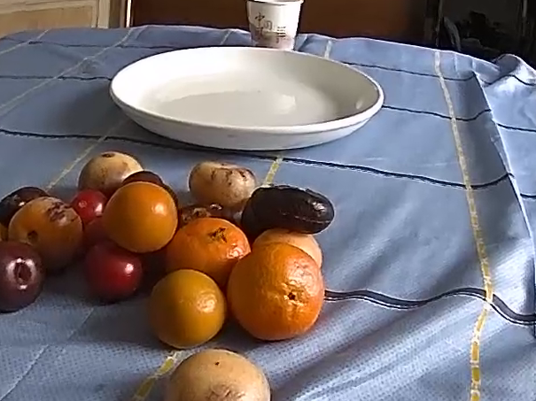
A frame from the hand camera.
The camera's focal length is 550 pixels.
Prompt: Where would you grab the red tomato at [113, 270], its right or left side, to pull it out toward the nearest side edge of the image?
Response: Left

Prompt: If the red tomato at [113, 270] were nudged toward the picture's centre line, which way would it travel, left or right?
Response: Right

